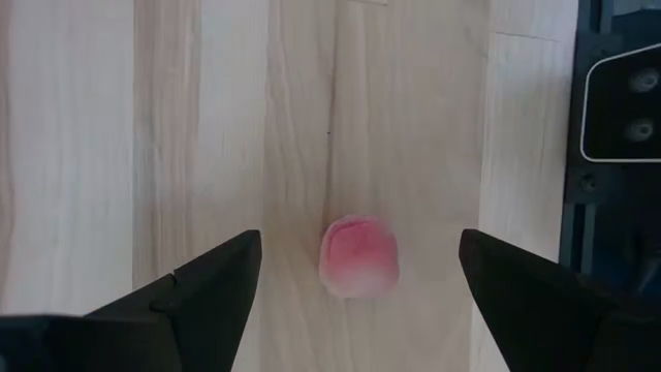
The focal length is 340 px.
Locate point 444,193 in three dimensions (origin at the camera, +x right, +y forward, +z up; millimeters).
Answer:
(48, 145, -2)

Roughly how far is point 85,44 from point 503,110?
16.7 cm

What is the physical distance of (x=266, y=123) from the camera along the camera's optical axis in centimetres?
12.9

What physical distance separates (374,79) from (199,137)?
73 mm

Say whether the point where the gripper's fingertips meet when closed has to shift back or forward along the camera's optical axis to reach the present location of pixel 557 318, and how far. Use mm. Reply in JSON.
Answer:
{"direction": "back", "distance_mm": 42}

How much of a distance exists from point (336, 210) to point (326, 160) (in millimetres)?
20

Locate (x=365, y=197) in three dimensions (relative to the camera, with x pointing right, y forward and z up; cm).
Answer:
(1.3, 13.8, -0.4)

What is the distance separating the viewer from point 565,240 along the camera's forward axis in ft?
0.51

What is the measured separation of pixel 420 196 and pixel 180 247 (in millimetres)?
98

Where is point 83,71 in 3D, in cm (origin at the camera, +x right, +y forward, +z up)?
(-8.8, 11.7, 4.1)

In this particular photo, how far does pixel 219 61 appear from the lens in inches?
4.92

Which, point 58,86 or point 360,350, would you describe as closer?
point 58,86

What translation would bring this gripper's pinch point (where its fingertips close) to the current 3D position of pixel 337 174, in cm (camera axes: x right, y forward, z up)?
(-0.8, 2.6, 2.5)

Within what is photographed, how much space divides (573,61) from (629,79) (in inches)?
1.13

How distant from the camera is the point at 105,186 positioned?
0.393 feet

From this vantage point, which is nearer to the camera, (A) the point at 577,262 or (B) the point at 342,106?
(B) the point at 342,106

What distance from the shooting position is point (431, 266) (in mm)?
145

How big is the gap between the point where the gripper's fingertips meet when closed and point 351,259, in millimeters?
9

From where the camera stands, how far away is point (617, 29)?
0.15 metres

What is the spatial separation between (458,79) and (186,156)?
116 millimetres

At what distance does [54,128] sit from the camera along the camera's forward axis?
0.12 meters

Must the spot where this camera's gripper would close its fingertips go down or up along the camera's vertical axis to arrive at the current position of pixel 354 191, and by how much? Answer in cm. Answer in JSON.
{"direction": "up", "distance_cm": 1.8}

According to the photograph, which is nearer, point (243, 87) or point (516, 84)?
point (243, 87)

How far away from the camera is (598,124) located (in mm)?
140

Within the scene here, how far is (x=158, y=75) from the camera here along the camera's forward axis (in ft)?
0.40
